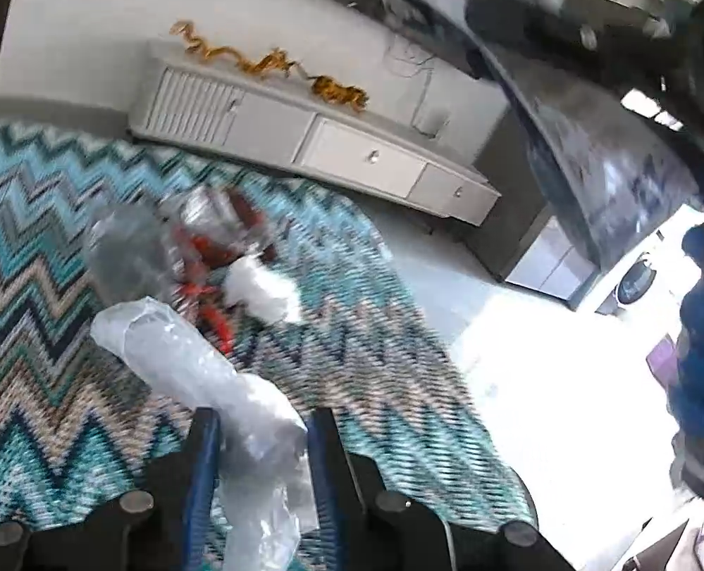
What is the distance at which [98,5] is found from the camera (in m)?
1.144

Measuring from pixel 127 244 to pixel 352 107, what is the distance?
1.619 meters

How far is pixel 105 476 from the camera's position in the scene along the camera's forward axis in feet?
0.615

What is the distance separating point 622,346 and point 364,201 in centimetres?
251.4

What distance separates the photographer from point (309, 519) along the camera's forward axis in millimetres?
116

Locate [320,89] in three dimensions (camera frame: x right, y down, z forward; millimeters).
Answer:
(-103, -813, 1670)

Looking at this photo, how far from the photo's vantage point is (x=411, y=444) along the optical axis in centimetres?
33.3

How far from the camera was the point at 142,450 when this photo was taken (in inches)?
8.37

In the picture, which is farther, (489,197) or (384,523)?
(489,197)

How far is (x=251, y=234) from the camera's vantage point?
0.406m

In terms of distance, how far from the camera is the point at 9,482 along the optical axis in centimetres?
15.1

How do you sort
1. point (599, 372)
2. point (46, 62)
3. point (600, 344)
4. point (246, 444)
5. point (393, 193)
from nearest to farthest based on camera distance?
point (246, 444) → point (46, 62) → point (393, 193) → point (599, 372) → point (600, 344)

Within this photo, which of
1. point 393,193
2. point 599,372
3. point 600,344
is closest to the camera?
point 393,193

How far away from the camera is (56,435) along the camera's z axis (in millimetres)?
187

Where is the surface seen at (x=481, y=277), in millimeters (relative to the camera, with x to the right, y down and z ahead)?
(683, -48, 2203)

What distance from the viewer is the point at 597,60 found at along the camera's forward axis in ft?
0.367

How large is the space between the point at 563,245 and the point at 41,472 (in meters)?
2.570

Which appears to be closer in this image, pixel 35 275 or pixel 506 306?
pixel 35 275

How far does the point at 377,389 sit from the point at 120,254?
0.805 ft

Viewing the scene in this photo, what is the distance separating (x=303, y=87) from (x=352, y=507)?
1.792m

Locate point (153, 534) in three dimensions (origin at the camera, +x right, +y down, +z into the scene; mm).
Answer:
(-33, 44, 61)

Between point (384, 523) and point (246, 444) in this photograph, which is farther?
point (246, 444)

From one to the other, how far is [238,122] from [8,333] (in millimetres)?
1405
